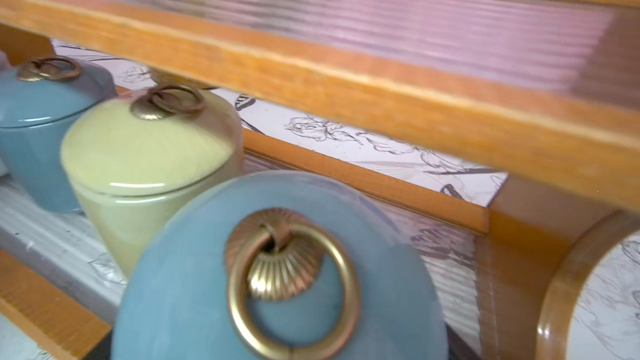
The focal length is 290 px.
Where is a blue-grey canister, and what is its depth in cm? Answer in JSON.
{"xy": [188, 314], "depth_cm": 6.1}
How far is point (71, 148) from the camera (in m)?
0.124
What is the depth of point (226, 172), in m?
0.128
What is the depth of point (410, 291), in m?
0.069
